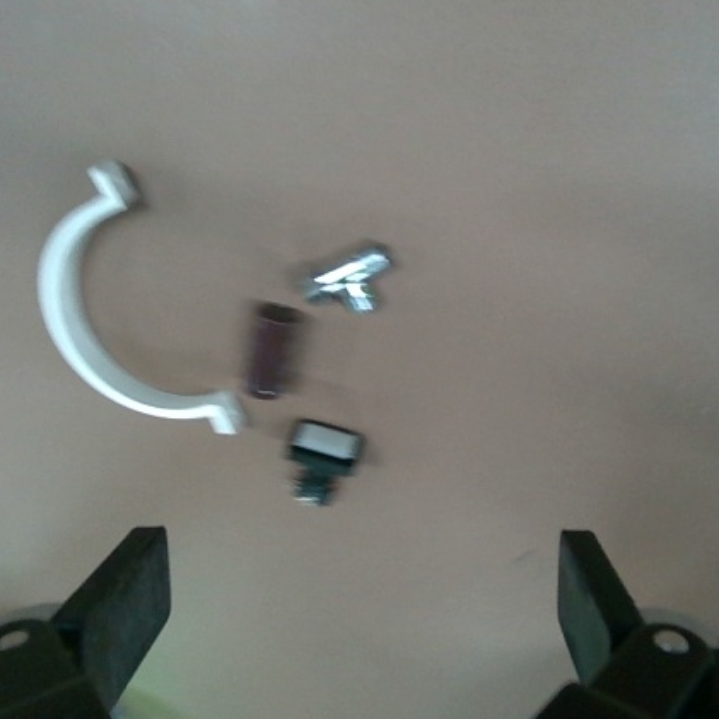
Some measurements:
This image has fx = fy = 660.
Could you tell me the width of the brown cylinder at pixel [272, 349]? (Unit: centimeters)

3.4

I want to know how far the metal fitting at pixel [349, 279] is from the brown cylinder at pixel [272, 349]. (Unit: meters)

0.073

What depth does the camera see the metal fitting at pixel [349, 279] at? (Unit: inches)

16.9

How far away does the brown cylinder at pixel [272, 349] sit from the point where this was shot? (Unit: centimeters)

44.7

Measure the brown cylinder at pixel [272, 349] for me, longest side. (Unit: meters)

0.065

